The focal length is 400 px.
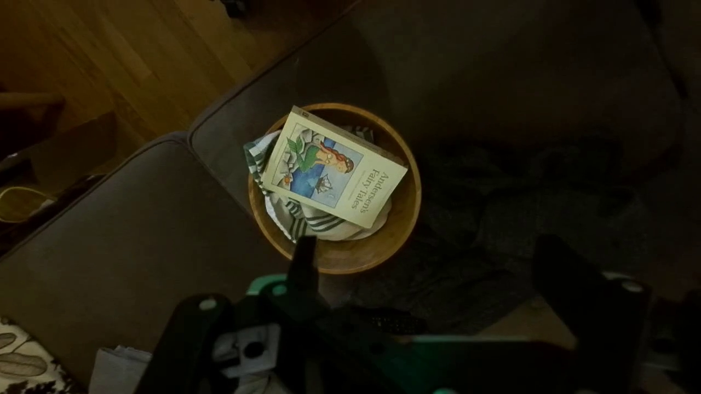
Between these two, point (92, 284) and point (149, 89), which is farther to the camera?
point (149, 89)

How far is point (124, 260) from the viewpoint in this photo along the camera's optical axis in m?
0.815

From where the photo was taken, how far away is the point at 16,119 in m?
1.177

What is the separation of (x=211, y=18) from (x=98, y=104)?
421 millimetres

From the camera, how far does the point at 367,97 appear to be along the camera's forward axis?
71.5 cm

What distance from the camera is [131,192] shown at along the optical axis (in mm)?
782

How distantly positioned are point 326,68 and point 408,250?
37.3 centimetres

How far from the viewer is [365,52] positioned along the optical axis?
693 mm

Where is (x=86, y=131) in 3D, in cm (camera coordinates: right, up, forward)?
(-67.6, 17.4, 102.2)

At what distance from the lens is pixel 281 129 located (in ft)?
2.032

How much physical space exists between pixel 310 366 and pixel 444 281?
729 mm

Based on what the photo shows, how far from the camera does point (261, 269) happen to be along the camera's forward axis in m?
0.847

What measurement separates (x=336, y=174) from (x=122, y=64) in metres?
0.861

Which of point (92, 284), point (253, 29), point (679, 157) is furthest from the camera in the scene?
point (253, 29)

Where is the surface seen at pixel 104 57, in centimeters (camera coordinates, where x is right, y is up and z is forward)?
(-69.1, 39.6, 112.0)

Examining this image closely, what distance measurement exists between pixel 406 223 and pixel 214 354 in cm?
57.2

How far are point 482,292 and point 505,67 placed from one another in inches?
16.60

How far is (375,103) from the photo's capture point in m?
0.717

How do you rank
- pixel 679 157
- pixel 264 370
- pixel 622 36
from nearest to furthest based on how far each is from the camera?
pixel 264 370, pixel 622 36, pixel 679 157

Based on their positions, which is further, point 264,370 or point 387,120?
point 387,120

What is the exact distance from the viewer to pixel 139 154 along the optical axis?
78.6cm

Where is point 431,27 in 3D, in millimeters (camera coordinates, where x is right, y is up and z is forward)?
(134, 291, 678)

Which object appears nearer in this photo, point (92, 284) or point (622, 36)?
point (622, 36)
